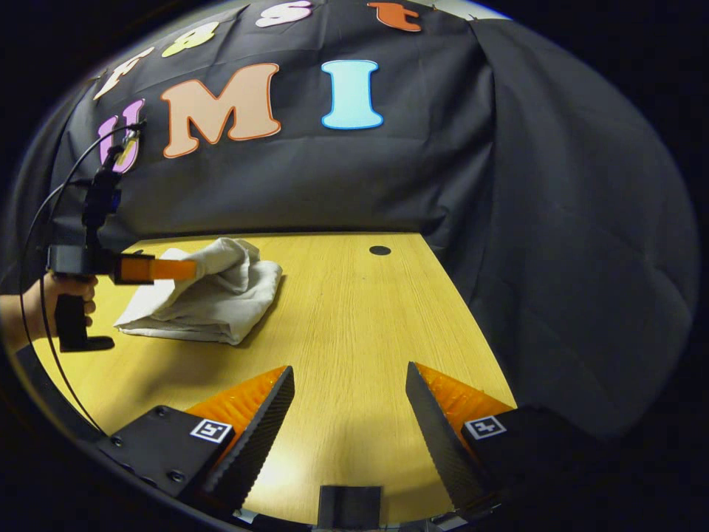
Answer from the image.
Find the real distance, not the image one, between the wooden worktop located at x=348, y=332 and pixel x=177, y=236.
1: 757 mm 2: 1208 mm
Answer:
1
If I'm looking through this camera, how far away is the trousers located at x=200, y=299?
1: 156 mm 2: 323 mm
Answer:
2
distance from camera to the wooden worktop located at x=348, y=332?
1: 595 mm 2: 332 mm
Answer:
2
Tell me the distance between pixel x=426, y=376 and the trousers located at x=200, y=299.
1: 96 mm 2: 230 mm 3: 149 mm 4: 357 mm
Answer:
4
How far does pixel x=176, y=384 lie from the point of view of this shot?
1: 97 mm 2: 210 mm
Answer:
2
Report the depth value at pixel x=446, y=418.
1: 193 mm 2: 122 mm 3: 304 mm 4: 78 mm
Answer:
4
